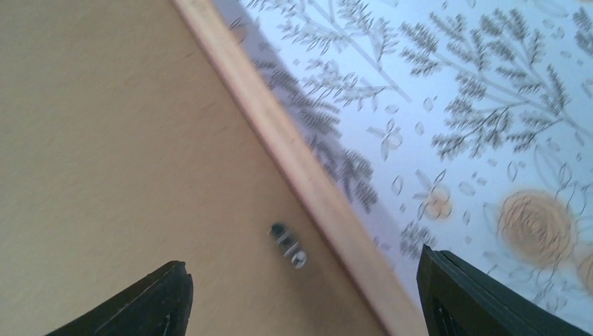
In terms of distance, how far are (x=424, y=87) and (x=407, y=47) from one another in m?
0.026

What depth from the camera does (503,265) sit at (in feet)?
0.489

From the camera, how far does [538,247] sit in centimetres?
15.1

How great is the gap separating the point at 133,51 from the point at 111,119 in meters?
0.039

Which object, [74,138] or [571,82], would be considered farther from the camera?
[571,82]

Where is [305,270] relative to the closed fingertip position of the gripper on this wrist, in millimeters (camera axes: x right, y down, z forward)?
(2, 14, 50)

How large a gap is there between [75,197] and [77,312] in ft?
0.170

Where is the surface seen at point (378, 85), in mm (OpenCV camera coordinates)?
(45, -48, 167)

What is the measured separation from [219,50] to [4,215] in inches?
5.01

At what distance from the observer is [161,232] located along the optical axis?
14.2cm

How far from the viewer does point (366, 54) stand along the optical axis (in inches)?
6.74

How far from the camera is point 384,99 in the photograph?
0.544 ft

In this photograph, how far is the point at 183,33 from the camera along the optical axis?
6.36 inches

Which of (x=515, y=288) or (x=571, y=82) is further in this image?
(x=571, y=82)

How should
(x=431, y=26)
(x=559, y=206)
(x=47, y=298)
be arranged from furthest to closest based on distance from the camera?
1. (x=431, y=26)
2. (x=559, y=206)
3. (x=47, y=298)

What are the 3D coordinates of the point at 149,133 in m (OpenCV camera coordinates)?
(-0.075, -0.019, 0.150)

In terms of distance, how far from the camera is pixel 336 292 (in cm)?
14.4

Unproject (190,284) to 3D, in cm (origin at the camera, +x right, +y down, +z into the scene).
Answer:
(-3.5, 3.7, 9.6)

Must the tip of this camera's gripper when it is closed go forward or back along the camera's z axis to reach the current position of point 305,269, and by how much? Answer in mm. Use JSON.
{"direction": "forward", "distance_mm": 51}

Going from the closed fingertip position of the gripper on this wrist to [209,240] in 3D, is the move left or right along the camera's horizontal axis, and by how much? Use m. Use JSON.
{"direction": "left", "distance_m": 0.044}

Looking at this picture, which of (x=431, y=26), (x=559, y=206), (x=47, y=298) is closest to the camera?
(x=47, y=298)

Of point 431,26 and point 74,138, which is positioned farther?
point 431,26

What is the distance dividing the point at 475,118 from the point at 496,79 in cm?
2.9

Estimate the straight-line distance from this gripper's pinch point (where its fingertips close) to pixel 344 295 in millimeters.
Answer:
58

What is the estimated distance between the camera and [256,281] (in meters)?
0.144

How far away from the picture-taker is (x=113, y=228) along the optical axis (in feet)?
0.462

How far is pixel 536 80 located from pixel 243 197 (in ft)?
0.583
